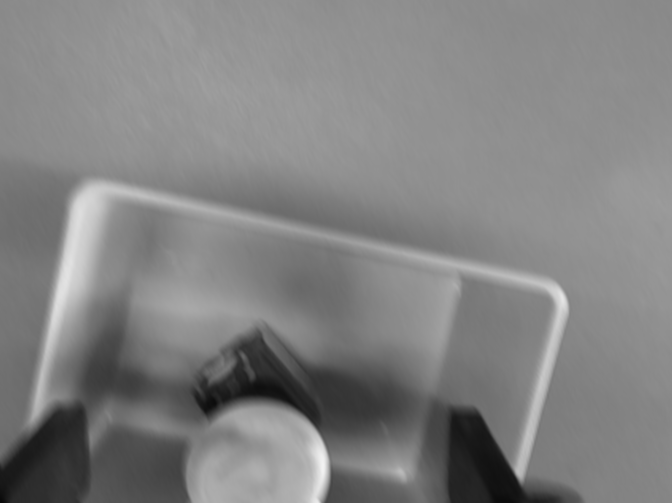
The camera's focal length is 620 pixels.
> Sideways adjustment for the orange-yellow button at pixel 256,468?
0.5 cm to the left
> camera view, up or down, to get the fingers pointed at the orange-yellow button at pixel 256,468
down
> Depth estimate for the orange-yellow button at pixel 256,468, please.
approx. 16.4 cm
